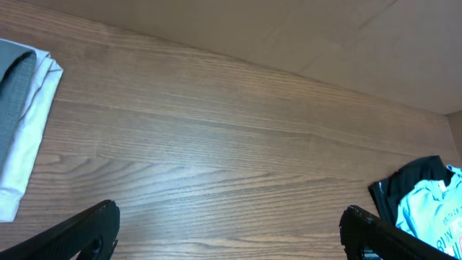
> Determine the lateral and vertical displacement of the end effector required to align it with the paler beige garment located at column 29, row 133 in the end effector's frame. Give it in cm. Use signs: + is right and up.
[-28.6, -7.6]
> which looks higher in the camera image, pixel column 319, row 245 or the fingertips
the fingertips
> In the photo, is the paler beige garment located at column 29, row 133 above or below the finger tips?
above
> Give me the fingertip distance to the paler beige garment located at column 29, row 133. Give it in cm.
36.9
